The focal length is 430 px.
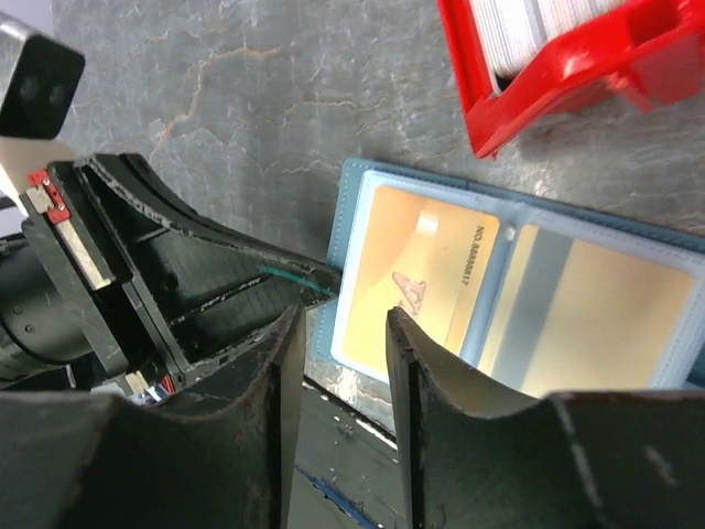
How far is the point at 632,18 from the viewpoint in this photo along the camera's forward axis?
0.076 meters

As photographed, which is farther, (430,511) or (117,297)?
(117,297)

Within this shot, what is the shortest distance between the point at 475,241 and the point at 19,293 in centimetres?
18.8

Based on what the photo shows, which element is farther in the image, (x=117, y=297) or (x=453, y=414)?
(x=117, y=297)

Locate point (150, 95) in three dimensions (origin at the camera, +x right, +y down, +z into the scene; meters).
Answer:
(-0.157, -0.134, 0.336)

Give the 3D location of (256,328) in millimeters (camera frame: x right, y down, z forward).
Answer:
(-45, 30, 207)

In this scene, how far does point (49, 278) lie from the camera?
0.586 ft

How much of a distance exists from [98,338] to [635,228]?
205 millimetres

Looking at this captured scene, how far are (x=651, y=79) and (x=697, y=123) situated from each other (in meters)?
0.056

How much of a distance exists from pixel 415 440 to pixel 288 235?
18.2cm

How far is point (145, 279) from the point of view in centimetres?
18.2

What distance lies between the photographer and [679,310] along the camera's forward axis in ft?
0.433

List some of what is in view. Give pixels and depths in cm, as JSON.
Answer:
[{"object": "red bin", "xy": [518, 105], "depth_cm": 10.4}]

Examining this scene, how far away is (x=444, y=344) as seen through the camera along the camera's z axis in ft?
0.605

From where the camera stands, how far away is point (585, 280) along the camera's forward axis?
0.148 m

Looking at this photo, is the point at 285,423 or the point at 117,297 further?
the point at 117,297

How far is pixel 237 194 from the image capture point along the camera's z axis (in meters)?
0.284

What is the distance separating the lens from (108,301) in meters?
0.179
